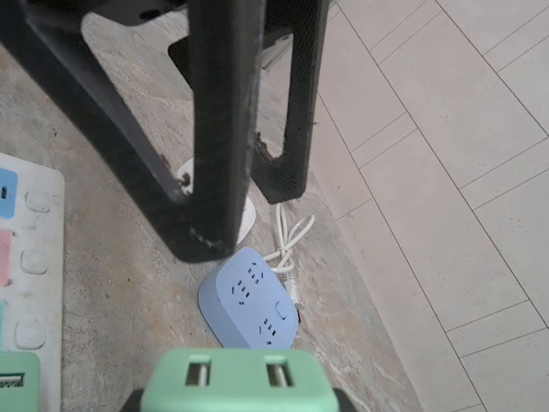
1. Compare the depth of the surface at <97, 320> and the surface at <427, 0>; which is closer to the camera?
The surface at <97, 320> is the nearer one.
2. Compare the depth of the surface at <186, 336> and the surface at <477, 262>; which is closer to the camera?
The surface at <186, 336> is the nearer one.
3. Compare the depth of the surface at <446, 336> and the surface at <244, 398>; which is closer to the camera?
The surface at <244, 398> is the nearer one.
